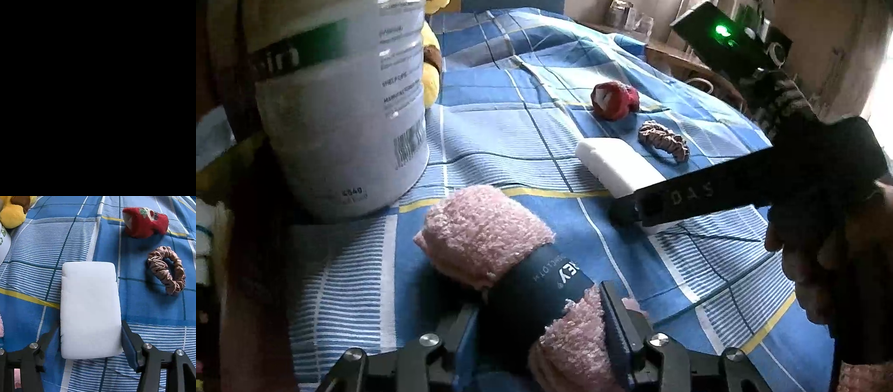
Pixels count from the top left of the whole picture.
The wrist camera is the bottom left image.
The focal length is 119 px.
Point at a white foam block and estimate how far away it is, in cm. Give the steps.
Pixel: (90, 308)
Endpoints: (60, 311), (120, 309)
Apparent size = √((120 - 60)² + (311 - 309)²) = 60 px
Actual size ≈ 5.5 cm
Distance from the camera = focal length · actual size / apparent size = 119 · 5.5 / 60 = 10.9 cm
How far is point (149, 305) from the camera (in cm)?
12.1
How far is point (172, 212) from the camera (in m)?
0.177
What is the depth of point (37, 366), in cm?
5.8
